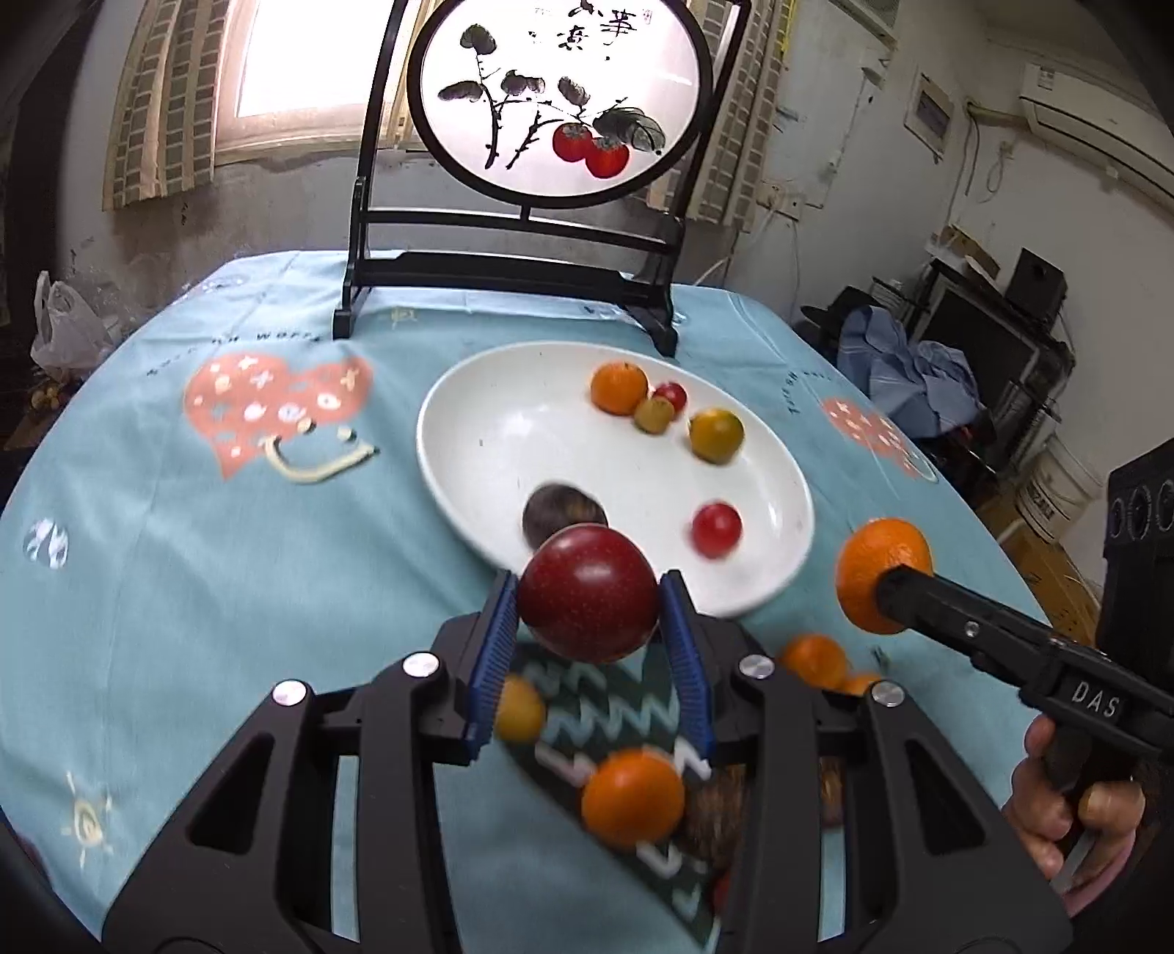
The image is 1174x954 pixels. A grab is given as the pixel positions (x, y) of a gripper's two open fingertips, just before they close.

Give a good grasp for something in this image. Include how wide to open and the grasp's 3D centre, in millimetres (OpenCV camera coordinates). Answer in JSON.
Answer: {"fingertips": [[671, 520], [743, 568]], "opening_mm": 52, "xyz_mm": [71, 47, 258]}

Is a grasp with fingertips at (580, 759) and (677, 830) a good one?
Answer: Yes

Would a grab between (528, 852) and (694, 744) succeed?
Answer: Yes

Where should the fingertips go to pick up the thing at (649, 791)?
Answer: [[599, 738], [645, 867]]

